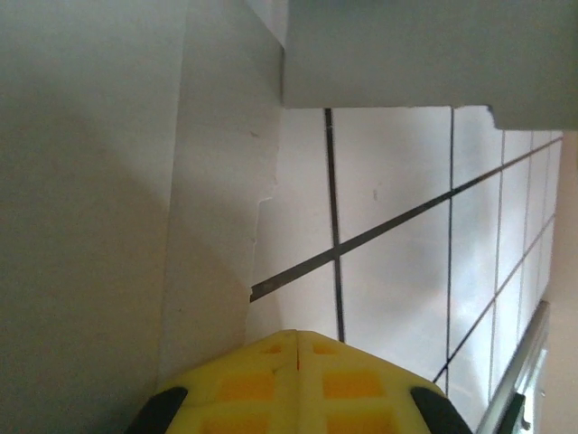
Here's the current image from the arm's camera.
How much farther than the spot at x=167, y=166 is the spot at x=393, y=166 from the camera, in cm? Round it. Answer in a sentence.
Seen from the camera, the spot at x=393, y=166 lies further off than the spot at x=167, y=166 by about 7 centimetres.
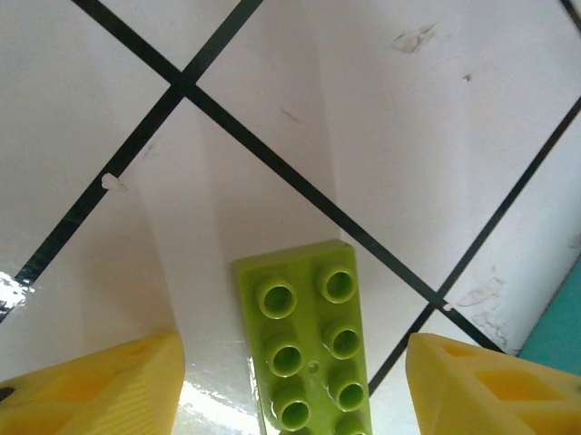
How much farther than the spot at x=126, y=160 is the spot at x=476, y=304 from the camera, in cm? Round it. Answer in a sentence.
Seen from the camera, the spot at x=476, y=304 lies further off than the spot at x=126, y=160 by about 4 centimetres.
